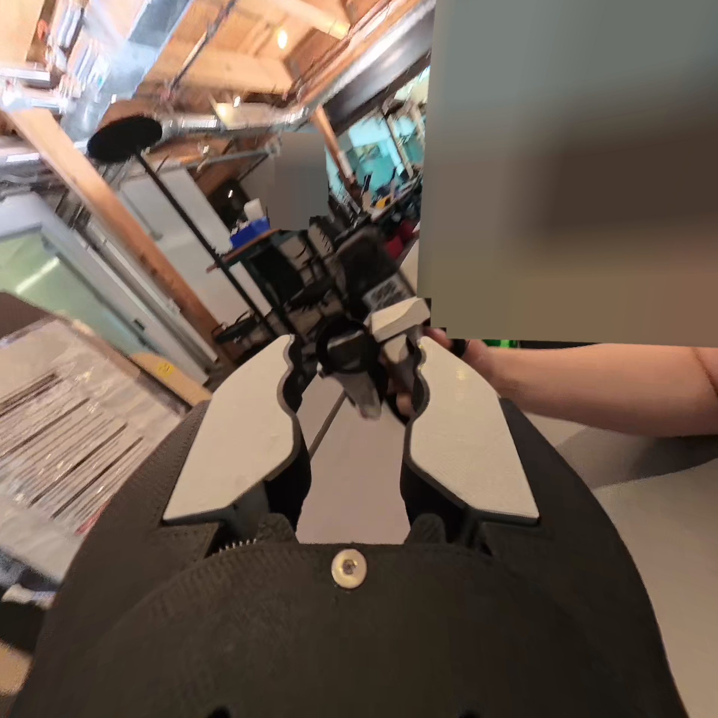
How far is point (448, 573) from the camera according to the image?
0.161 feet

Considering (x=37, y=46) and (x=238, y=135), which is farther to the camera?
(x=238, y=135)

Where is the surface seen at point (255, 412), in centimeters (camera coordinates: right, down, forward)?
(-2.9, 1.5, 8.6)

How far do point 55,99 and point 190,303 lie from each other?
62.42 inches

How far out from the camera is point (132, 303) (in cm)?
366.7

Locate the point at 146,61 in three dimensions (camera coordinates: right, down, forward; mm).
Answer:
(-1584, -2220, 2248)

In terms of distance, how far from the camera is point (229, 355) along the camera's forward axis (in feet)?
10.133

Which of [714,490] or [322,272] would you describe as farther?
[322,272]

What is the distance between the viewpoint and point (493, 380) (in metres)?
0.290

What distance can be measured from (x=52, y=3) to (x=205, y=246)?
2.008m

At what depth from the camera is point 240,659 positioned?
4.0cm

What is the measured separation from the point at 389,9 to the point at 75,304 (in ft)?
19.409

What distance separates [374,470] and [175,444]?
455 millimetres

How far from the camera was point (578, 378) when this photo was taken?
11.61 inches

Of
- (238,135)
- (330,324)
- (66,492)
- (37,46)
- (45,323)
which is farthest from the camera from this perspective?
(238,135)

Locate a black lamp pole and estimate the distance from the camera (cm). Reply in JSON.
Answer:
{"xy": [186, 217], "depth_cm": 179.9}

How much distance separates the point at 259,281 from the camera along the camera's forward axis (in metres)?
2.640

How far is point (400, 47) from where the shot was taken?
16.081 ft
